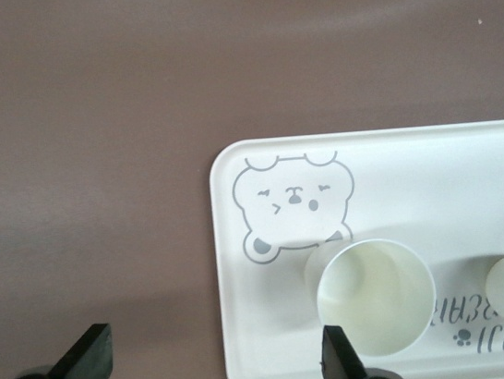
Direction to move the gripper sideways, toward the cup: right.
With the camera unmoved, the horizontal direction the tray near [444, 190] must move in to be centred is left.
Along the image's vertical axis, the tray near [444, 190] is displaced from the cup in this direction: up.
